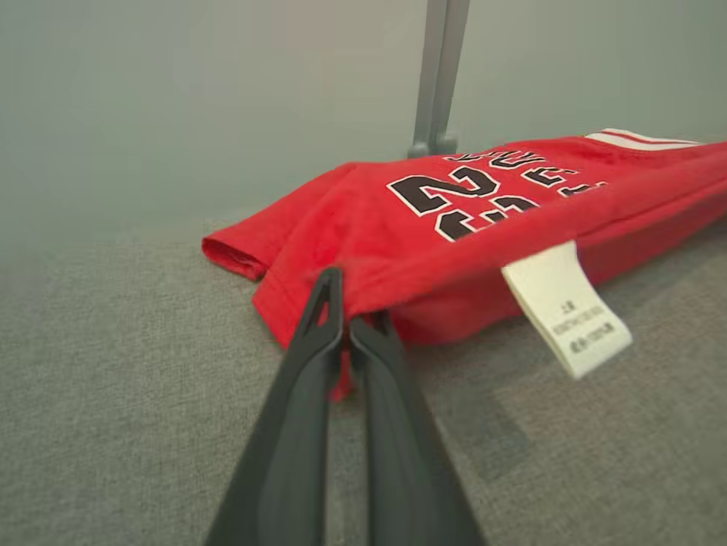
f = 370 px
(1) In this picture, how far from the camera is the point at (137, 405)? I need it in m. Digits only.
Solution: 0.147
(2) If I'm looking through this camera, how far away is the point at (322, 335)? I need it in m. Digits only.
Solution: 0.079
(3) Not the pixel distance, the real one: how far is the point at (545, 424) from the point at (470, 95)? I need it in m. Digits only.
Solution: 0.566
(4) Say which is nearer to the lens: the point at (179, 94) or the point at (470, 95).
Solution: point at (179, 94)
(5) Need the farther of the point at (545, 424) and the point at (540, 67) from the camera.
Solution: point at (540, 67)
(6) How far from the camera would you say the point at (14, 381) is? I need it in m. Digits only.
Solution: 0.153
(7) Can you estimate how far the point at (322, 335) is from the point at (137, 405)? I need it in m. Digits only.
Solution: 0.117
